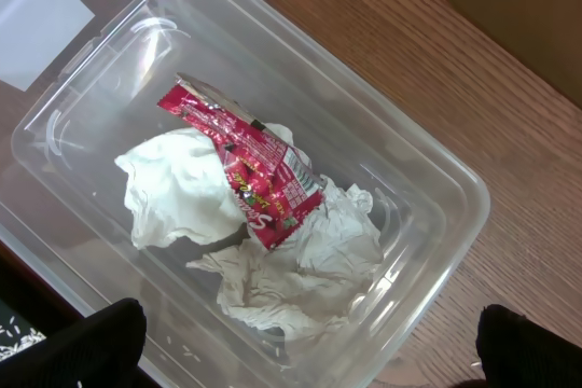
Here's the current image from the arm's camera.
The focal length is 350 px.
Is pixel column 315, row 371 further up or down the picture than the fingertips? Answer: Down.
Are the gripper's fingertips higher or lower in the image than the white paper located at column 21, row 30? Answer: Lower.
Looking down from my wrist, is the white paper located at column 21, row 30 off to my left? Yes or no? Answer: Yes.
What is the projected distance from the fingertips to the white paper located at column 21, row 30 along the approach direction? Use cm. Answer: 20
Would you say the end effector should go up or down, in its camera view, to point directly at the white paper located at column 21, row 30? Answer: up
